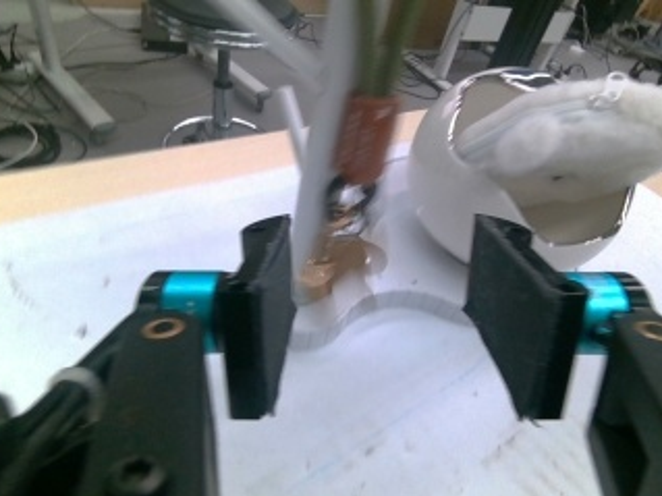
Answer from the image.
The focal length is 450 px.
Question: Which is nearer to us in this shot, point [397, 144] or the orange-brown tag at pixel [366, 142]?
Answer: The orange-brown tag at pixel [366, 142] is closer to the camera.

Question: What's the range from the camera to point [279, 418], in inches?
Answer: Point [279, 418] sits about 8 inches away.

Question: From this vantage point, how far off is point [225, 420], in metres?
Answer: It's 0.20 metres away.

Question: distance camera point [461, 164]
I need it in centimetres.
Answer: Estimated at 23 centimetres.

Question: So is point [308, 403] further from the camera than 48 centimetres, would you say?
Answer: No.

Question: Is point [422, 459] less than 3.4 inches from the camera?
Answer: No.

